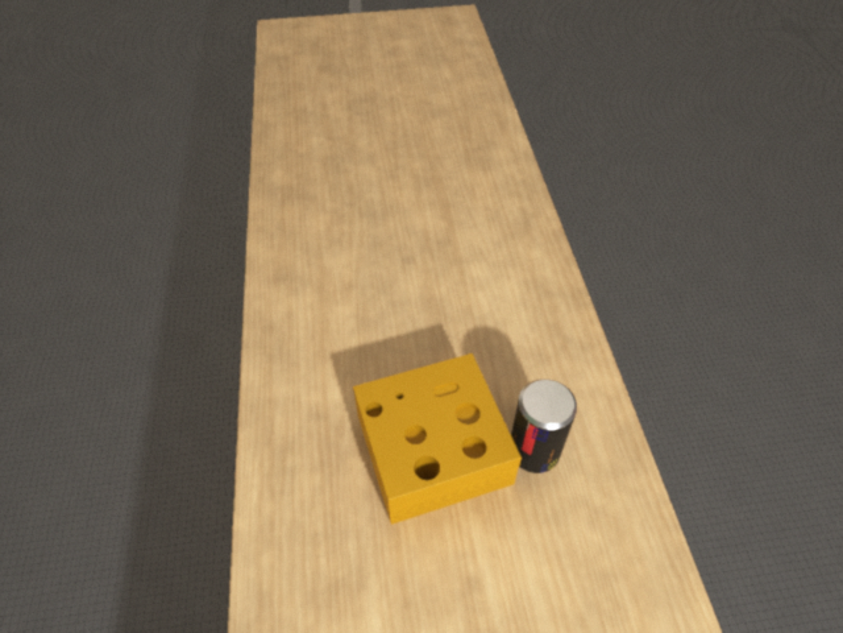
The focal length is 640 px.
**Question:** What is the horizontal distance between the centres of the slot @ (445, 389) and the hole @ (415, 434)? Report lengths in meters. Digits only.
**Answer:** 0.072

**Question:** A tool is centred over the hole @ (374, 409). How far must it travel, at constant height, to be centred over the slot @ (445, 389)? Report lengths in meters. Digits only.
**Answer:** 0.092

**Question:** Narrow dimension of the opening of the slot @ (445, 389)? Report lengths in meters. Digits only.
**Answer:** 0.015

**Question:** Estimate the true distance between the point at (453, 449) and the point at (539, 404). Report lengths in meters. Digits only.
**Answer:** 0.112

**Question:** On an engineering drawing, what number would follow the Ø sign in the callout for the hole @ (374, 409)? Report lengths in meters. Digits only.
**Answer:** 0.021

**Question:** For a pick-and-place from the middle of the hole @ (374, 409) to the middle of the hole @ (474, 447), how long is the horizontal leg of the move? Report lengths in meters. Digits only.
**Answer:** 0.129

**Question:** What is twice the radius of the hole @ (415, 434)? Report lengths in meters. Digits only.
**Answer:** 0.026

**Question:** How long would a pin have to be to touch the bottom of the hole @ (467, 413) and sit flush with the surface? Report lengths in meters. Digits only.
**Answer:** 0.010

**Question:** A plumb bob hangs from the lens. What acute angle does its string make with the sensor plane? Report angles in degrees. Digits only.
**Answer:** 52

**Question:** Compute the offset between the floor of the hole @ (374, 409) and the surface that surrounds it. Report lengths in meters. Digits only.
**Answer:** 0.020

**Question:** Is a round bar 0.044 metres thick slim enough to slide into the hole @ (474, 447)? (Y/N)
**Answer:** N

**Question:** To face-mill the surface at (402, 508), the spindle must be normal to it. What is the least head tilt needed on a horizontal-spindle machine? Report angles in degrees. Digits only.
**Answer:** 0

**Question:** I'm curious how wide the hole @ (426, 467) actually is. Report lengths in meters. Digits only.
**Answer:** 0.030

